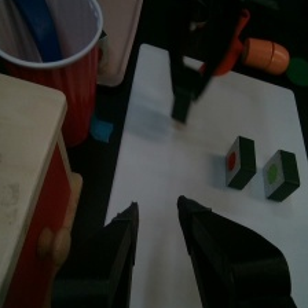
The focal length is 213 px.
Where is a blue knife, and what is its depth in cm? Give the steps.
Pixel: (40, 32)
Edge pixels: (31, 31), (53, 21)
Size in pixels = sqrt((53 - 31)**2 + (31 - 21)**2) = 24 px
True size ~ 2.2 cm
Distance from the camera = focal length * true size / size in pixels = 213 * 2.2 / 24 = 19.5 cm
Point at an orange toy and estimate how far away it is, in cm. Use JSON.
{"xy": [264, 52], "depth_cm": 34.2}
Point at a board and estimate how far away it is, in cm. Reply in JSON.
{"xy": [184, 190], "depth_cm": 25.5}
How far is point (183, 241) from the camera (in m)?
0.232
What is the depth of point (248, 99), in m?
0.330
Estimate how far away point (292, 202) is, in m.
0.273
